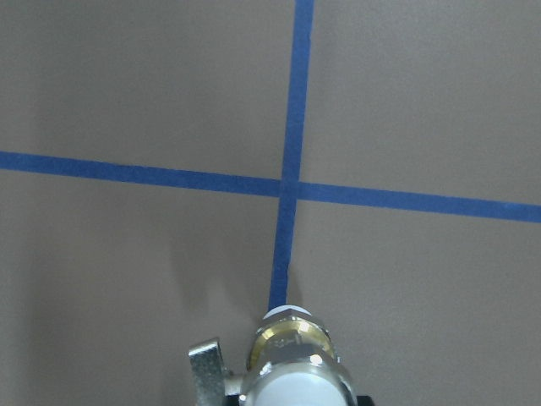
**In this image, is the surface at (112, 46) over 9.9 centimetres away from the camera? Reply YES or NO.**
YES

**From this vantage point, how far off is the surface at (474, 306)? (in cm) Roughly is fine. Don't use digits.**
Twenty-four centimetres

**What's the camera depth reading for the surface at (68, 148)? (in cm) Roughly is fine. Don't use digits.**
Twenty-three centimetres

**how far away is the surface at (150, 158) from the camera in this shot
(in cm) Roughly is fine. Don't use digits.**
Twenty-three centimetres

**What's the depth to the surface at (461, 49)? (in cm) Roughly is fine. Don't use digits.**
Twenty-three centimetres

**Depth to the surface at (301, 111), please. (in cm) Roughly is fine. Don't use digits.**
Twenty-three centimetres

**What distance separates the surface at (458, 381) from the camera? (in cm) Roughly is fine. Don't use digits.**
Twenty-five centimetres

